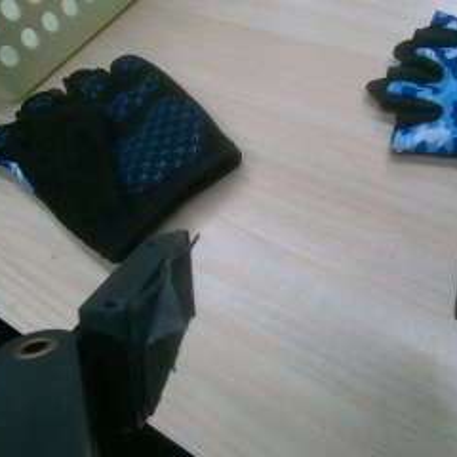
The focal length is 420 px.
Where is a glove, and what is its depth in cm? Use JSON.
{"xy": [115, 147], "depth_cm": 18.2}
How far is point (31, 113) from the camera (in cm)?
19.9
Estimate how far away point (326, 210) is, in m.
0.164
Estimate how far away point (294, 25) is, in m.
0.231
